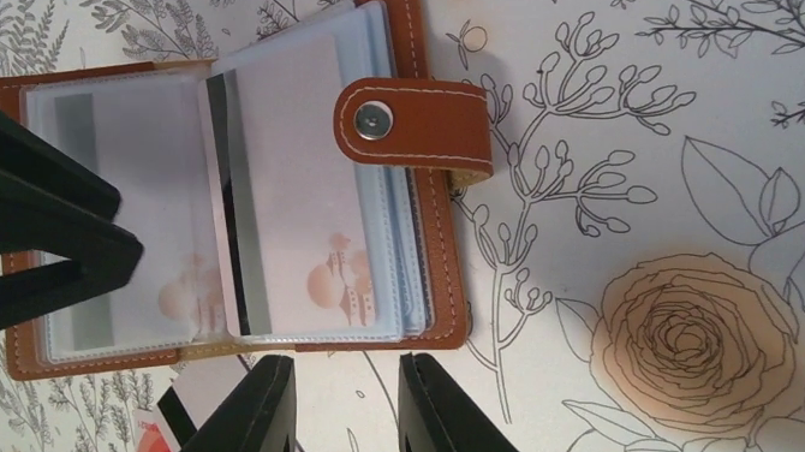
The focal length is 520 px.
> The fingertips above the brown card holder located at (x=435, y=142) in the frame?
No.
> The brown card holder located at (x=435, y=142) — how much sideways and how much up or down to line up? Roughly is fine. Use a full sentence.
The in-plane displacement between the gripper axis and the brown card holder amounts to 19 millimeters to the right and 30 millimeters up.
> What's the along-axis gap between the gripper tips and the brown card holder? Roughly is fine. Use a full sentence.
The fingertips would draw level with the brown card holder after a forward move of 47 millimeters.
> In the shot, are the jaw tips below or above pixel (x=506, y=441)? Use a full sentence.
In the shot, the jaw tips are above pixel (x=506, y=441).
